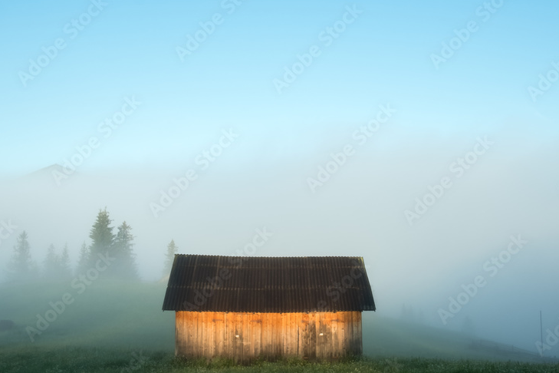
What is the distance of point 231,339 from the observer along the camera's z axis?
86.3 feet

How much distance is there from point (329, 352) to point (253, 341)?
442 cm

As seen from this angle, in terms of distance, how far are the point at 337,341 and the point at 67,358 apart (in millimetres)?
17225

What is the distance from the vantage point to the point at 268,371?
71.4 feet

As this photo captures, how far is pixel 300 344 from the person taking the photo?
26.4m

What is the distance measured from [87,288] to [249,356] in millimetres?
54987

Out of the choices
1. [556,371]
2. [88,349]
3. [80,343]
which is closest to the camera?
[556,371]

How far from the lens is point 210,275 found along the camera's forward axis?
28295 mm

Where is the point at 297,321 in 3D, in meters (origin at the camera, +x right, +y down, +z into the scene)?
(1.01, 7.97, 26.64)

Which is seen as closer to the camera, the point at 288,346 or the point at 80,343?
the point at 288,346

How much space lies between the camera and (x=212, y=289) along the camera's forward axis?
27260mm

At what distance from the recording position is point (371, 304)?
27122mm

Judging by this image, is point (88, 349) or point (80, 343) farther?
point (80, 343)

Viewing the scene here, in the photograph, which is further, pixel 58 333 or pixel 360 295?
pixel 58 333

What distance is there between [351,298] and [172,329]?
100ft

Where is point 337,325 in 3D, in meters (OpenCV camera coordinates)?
(3.35, 8.25, 26.77)

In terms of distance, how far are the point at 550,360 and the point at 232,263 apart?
1775 inches

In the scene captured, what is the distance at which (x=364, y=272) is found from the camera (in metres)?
28.8

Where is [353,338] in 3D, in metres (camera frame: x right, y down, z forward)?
(4.31, 9.00, 26.94)

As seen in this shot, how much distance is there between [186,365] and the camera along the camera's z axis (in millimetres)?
25055

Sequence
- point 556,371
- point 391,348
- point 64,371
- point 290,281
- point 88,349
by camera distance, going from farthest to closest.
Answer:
point 391,348 → point 88,349 → point 290,281 → point 64,371 → point 556,371

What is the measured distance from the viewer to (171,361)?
25.9 metres

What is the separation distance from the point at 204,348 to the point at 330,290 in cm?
817
